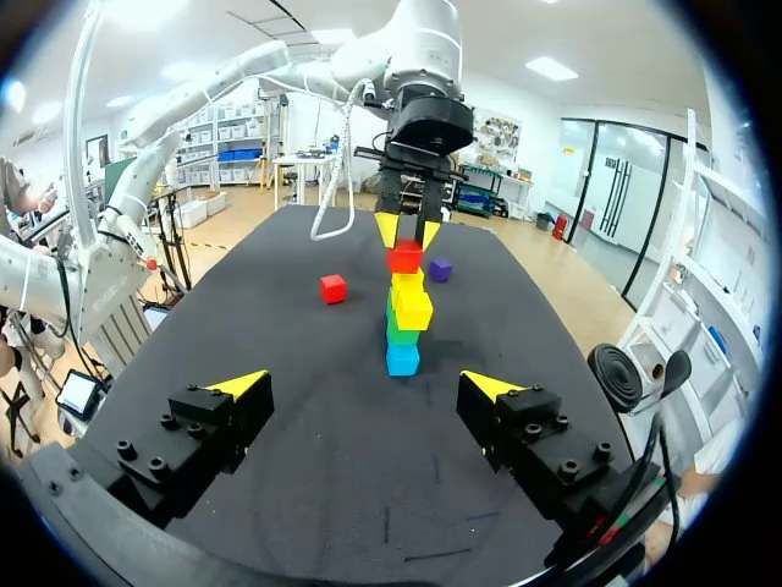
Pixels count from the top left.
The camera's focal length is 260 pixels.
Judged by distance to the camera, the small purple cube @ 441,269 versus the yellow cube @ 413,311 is farther.
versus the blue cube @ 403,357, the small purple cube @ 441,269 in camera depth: farther
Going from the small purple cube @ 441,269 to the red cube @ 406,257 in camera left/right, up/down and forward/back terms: 8.8 centimeters left, 0.2 centimeters up and 18.5 centimeters back.
